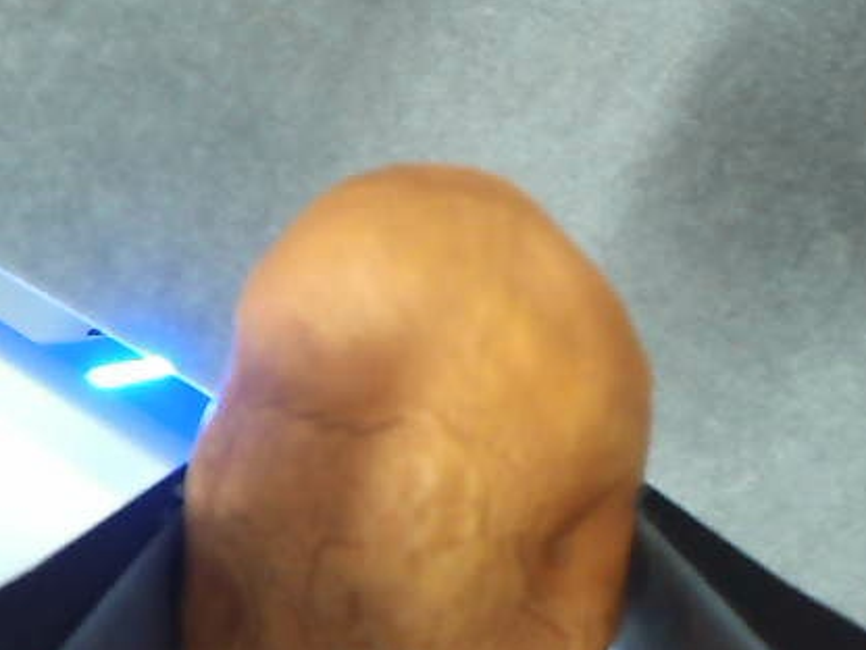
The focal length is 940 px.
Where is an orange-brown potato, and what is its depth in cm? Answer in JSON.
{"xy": [413, 484], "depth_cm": 9.3}
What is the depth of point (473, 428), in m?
0.096
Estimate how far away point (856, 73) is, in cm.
24.1
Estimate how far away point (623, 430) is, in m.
0.110
